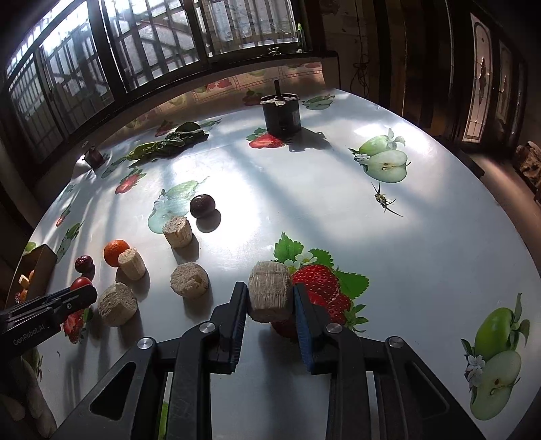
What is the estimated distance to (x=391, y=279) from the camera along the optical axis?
0.129 metres

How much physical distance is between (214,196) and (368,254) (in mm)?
170

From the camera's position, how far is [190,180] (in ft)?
0.871

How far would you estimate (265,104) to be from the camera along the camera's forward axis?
0.941 feet

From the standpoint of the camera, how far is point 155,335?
12.6cm

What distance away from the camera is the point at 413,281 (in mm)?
123

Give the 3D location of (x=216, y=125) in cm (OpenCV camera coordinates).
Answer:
(-11.6, -20.6, 40.8)

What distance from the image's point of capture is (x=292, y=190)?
0.699ft

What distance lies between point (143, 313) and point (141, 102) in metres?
1.294

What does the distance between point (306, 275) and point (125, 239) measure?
21.2 cm

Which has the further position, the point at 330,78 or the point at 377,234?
the point at 330,78

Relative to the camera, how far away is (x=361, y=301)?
0.123m

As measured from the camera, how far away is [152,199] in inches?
9.96

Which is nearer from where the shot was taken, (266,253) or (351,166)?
(266,253)

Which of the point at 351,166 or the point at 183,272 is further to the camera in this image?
the point at 351,166

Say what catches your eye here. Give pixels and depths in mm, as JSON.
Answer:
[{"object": "black pot", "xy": [282, 113], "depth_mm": 285}]

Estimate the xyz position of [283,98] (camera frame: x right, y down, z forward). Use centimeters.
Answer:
(2.2, -19.8, 29.6)

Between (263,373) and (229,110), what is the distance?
0.537 meters
